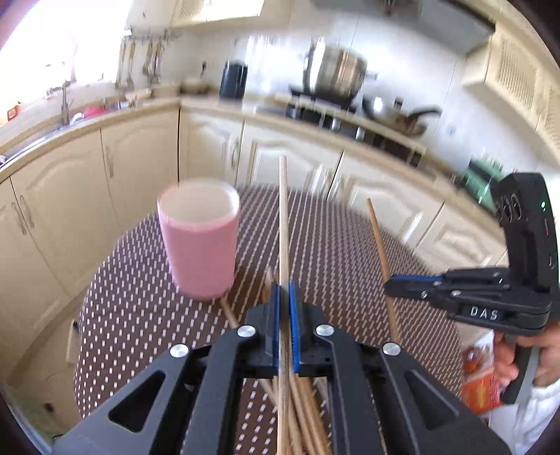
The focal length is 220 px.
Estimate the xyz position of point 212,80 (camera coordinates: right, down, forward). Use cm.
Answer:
(-53.0, -117.9, 129.2)

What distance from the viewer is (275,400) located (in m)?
0.159

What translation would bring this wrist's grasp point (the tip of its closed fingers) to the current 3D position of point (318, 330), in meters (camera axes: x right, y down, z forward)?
(0.015, 0.003, -0.053)

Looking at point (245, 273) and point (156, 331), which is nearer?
point (156, 331)

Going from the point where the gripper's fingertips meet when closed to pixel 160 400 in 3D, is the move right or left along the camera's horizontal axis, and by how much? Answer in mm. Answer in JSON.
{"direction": "left", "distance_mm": 35}

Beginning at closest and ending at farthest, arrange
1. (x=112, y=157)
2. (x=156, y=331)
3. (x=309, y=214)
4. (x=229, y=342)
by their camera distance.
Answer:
(x=229, y=342)
(x=156, y=331)
(x=309, y=214)
(x=112, y=157)

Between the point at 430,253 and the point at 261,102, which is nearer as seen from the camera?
the point at 430,253

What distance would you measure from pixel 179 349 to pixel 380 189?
0.766 m

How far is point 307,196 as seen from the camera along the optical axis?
1.531 feet

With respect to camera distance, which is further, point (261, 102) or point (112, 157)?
point (261, 102)

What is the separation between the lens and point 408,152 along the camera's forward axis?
76.8 cm

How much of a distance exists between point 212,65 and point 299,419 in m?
1.898

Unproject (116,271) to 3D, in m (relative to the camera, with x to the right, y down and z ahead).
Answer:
(-0.214, 0.048, 0.218)

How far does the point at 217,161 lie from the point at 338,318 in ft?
2.962

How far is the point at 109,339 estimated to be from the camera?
0.154 metres

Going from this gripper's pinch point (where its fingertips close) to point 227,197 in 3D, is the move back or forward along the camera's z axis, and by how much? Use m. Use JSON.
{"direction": "forward", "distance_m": 0.084}

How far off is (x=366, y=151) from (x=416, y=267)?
17.54 inches

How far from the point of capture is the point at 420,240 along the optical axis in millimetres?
712

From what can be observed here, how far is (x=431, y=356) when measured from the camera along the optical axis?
21.6 centimetres

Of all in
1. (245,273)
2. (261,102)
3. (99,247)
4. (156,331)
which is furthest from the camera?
(261,102)

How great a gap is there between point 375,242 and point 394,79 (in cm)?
107.4

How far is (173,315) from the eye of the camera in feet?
0.662

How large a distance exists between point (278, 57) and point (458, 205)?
1317 mm

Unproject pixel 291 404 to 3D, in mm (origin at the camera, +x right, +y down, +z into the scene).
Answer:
(9, 159, 157)

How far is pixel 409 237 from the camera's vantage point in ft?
2.394

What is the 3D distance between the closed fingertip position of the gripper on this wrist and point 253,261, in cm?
16.5

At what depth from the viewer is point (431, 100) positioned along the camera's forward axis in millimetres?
804
